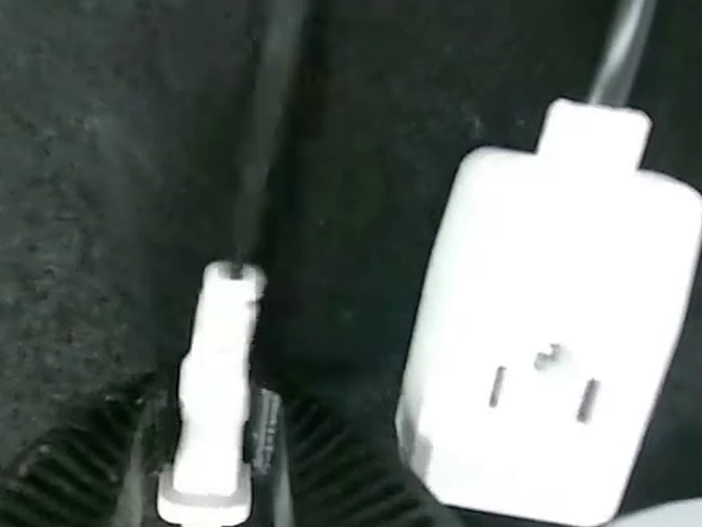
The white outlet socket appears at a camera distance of 9.4 centimeters.
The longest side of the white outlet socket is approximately 5.7 centimeters.
